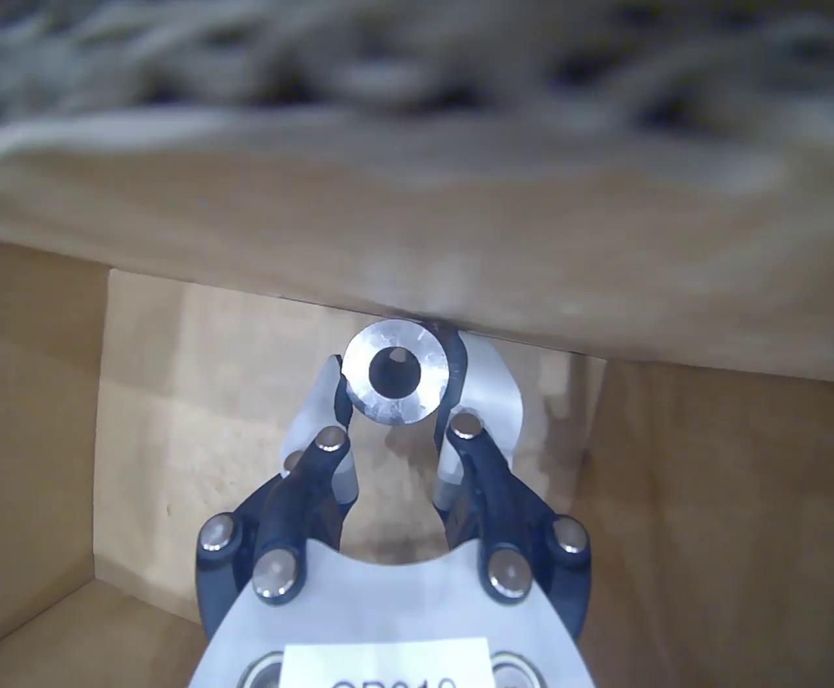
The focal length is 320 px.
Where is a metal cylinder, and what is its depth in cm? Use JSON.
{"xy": [395, 366], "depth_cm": 11.7}
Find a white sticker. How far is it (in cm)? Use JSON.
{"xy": [459, 662], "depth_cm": 5.1}
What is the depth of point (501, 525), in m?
0.068
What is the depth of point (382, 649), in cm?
5.2
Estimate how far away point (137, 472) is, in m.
0.197
